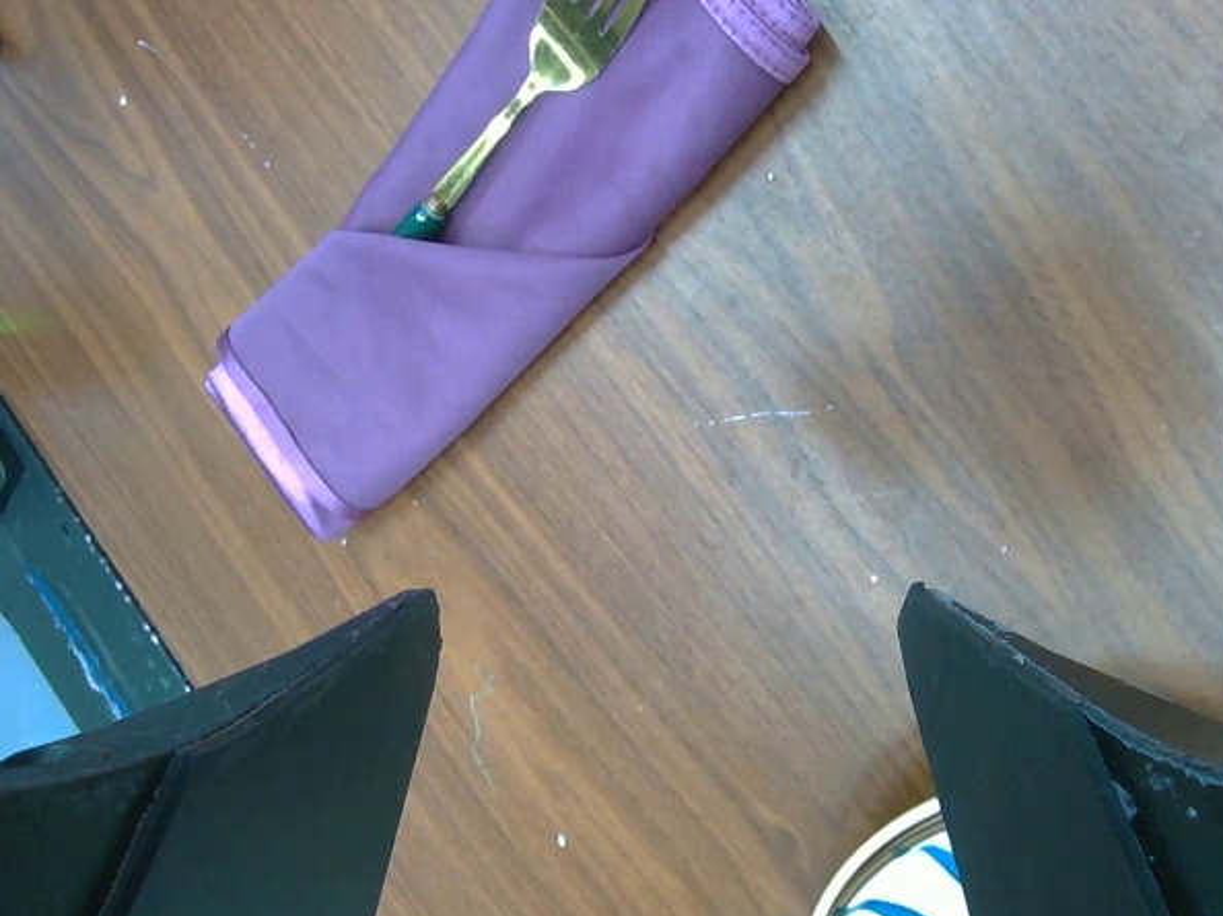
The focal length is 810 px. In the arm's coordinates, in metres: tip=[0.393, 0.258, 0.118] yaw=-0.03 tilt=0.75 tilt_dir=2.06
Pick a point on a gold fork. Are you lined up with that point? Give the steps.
Gold fork: pixel (579, 36)
Spot straight below the gripper: (817, 491)
Error right in the image ~ -0.065 m
Error up in the image ~ 0.125 m
Image right, in the arm's axes = (cos(yaw), sin(yaw)) = (cos(-0.03), sin(-0.03)) = (1.000, -0.030)
Image up, in the arm's axes = (-sin(yaw), cos(yaw)) = (0.030, 1.000)
Move = error right * image right + error up * image up = -0.065 * (1.000, -0.030) + 0.125 * (0.030, 1.000) = (-0.061, 0.127) m
Target = tip + move = (0.393, 0.258) + (-0.061, 0.127) = (0.332, 0.385) m
Length of the move = sqrt((-0.061)**2 + 0.127**2) = 0.141 m
Lined up (within 0.02 m)? 0.141 >= 0.02, so no
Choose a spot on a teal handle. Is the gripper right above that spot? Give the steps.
Teal handle: pixel (423, 225)
Spot straight below the gripper: (817, 491)
Error right in the image ~ -0.127 m
Error up in the image ~ 0.078 m
Image right, in the arm's axes = (cos(yaw), sin(yaw)) = (cos(-0.03), sin(-0.03)) = (1.000, -0.030)
Image up, in the arm's axes = (-sin(yaw), cos(yaw)) = (0.030, 1.000)
Move = error right * image right + error up * image up = -0.127 * (1.000, -0.030) + 0.078 * (0.030, 1.000) = (-0.125, 0.082) m
Target = tip + move = (0.393, 0.258) + (-0.125, 0.082) = (0.268, 0.340) m
Length of the move = sqrt((-0.125)**2 + 0.082**2) = 0.149 m
Lined up (within 0.02 m)? 0.149 >= 0.02, so no
